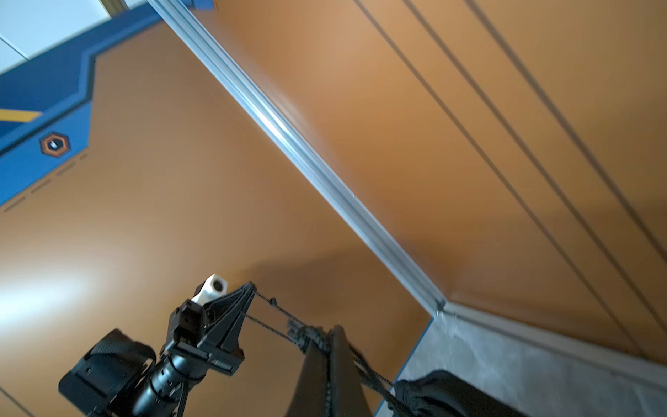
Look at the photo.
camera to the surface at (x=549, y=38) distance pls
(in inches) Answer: 6.6 inches
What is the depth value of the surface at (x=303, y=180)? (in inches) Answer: 22.3 inches
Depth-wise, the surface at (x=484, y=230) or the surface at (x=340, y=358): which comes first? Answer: the surface at (x=340, y=358)
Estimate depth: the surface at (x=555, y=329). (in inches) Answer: 15.1 inches
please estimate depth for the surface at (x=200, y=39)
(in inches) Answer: 20.1 inches
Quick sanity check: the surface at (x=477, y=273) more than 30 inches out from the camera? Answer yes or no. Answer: no
